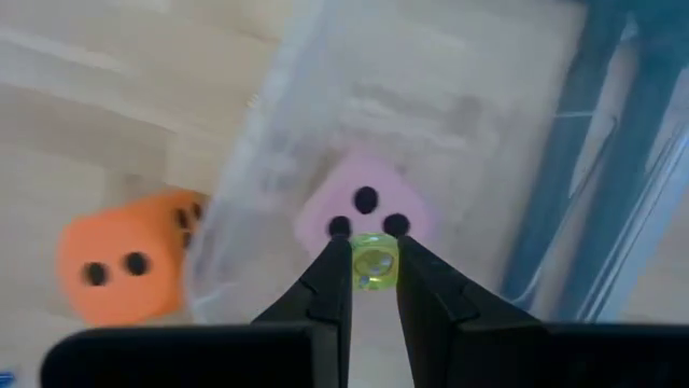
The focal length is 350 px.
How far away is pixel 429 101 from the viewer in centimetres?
29.7

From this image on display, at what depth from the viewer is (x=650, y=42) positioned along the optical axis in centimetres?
29.4

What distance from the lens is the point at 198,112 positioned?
0.975 ft

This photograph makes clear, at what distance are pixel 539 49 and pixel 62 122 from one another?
0.412m

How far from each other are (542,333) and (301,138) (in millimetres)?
274

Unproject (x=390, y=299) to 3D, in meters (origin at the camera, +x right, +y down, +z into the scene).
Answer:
(0.042, 0.093, 0.309)

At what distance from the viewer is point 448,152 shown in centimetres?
30.0

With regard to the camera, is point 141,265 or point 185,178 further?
point 185,178

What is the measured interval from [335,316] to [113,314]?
23.4 centimetres

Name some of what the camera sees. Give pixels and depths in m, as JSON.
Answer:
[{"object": "small yellow-green die", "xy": [373, 264], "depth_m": 0.103}]

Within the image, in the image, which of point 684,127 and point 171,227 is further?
point 684,127

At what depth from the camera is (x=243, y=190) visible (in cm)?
30.2

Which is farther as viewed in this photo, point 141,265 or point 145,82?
point 145,82

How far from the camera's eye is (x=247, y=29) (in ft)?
0.958

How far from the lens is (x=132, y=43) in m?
0.292

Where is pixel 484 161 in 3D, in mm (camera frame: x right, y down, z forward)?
(122, -28, 301)

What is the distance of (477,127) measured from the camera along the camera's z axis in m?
0.299

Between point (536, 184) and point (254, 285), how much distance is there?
26.2 cm
